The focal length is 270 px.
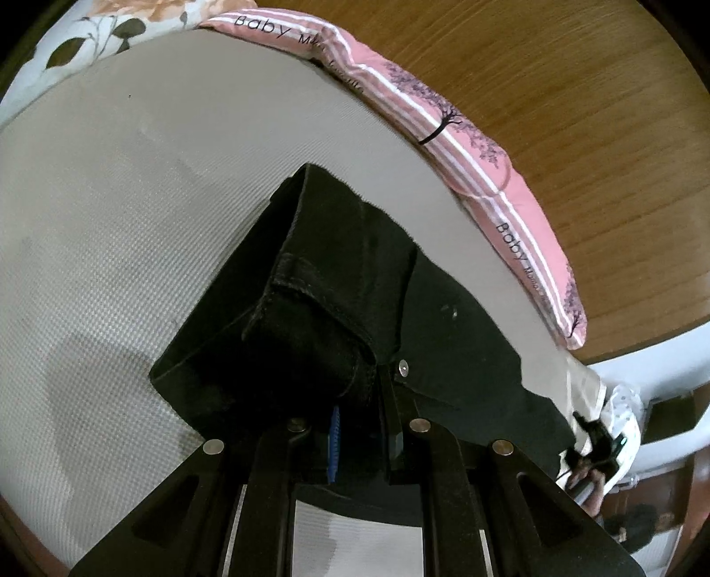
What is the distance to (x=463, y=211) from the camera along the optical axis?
1.396 feet

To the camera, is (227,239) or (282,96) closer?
(227,239)

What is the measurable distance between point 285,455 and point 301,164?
0.819 ft

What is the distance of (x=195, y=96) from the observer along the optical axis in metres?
0.181

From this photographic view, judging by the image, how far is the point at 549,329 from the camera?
23.23 inches

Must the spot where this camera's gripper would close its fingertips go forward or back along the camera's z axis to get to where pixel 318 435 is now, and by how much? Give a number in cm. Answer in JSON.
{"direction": "back", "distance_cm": 5.6}

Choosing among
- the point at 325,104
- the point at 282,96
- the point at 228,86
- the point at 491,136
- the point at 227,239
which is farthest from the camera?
the point at 491,136

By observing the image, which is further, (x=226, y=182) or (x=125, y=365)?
(x=226, y=182)

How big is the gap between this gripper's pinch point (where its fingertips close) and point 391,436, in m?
0.060

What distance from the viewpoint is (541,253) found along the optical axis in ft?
1.456

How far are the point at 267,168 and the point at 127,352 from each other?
0.604 ft

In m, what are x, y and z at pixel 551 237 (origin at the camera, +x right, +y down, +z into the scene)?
(0.413, -0.135, 0.460)

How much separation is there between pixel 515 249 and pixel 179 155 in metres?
0.521

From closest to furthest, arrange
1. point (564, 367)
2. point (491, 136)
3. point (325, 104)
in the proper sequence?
1. point (325, 104)
2. point (491, 136)
3. point (564, 367)

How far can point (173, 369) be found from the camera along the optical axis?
0.114 meters

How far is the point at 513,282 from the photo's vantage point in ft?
1.588

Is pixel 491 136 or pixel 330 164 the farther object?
pixel 491 136

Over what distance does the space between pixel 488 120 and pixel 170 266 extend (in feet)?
2.014

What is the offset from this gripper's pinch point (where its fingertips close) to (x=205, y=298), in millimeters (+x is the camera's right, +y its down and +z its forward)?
(-88, -37, 12)

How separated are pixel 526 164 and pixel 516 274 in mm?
258

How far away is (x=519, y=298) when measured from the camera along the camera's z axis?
1.572 feet

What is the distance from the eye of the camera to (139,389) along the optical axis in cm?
11.4

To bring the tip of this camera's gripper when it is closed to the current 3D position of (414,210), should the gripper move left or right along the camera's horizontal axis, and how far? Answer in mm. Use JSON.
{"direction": "right", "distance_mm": 73}

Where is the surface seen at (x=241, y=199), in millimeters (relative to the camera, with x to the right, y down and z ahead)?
(-90, -80, 190)

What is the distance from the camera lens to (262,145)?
21.6cm

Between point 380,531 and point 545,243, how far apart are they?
548 mm

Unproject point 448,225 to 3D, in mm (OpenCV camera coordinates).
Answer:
(134, -110, 373)
